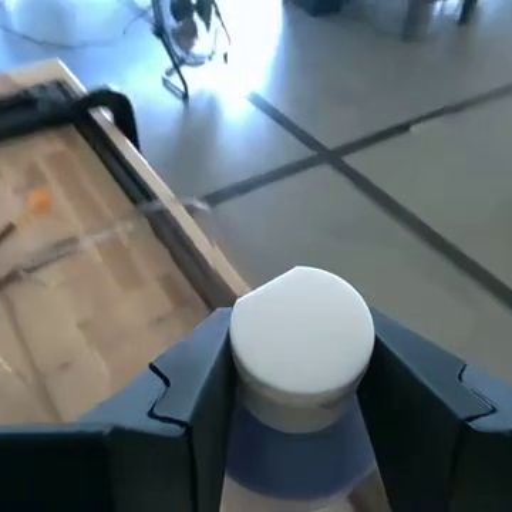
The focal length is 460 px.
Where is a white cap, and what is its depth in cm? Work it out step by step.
Pixel: (300, 320)
Edge pixels: (302, 268), (302, 431)
Apparent size = 431 - 268 = 163 px
Actual size ≈ 3.3 cm
Depth = focal length × actual size / apparent size = 460 × 3.3 / 163 = 9.3 cm
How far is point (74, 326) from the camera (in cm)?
36.3
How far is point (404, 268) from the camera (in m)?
1.568
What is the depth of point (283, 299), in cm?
9.4
